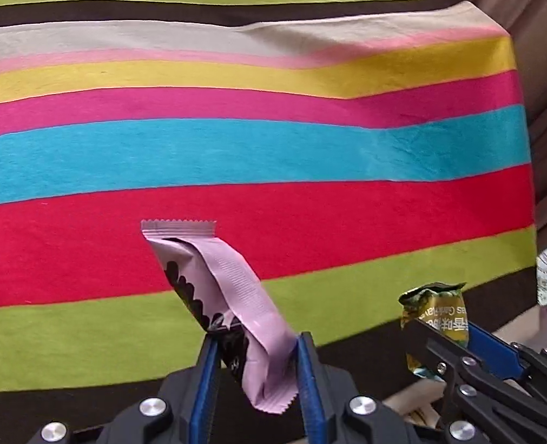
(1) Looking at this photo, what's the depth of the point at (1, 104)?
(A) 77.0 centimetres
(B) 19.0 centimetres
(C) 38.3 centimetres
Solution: B
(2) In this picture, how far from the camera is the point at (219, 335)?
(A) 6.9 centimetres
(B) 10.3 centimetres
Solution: B
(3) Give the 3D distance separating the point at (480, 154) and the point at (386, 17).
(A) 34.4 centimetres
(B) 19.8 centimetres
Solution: B
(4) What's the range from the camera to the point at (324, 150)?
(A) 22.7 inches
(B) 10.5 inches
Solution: B
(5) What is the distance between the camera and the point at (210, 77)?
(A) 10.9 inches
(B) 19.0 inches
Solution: A
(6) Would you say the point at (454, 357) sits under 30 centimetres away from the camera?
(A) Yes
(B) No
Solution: A
